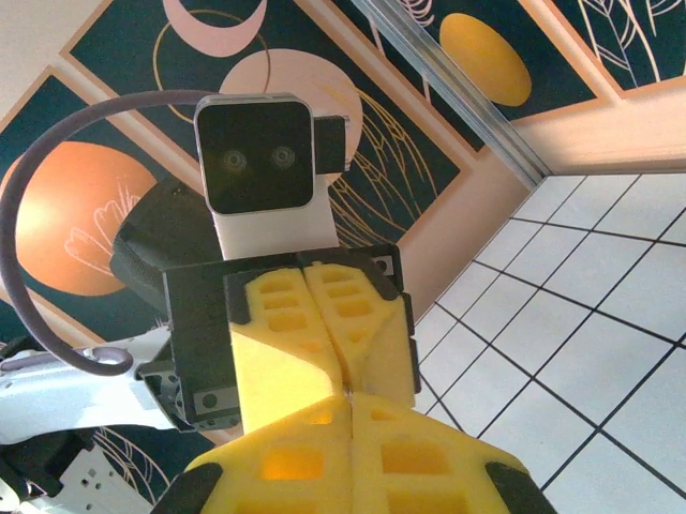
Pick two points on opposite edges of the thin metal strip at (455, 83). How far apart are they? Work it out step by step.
True span ≈ 5.0 cm
Opposite edges: (442, 96), (464, 75)
Span in pixels = √((464 - 442)² + (96 - 75)²) = 30 px
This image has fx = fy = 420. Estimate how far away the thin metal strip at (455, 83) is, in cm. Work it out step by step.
Distance from the camera = focal length · true span / span in pixels = 420 · 5.0 / 30 = 70.0 cm
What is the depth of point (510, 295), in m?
0.598
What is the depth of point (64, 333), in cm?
74.2
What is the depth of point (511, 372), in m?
0.497
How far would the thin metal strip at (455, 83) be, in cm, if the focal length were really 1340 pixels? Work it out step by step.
Distance from the camera = focal length · true span / span in pixels = 1340 · 5.0 / 30 = 223.3 cm
